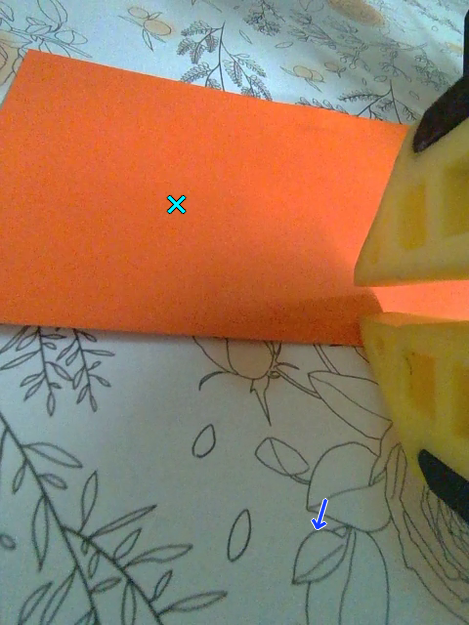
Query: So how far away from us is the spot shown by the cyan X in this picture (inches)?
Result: 3.7 inches
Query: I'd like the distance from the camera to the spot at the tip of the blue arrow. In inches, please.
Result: 2.5 inches
